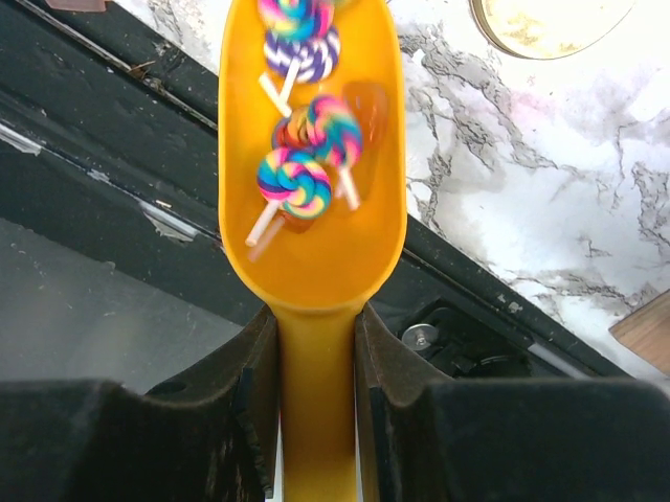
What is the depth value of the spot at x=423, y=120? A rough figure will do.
Approximately 24 cm.
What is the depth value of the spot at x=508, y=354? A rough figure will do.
Approximately 35 cm.
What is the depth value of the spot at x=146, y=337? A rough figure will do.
Approximately 32 cm.
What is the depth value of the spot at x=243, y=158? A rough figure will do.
Approximately 13 cm.
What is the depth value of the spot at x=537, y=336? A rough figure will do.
Approximately 36 cm.
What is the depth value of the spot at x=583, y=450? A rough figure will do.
Approximately 3 cm.
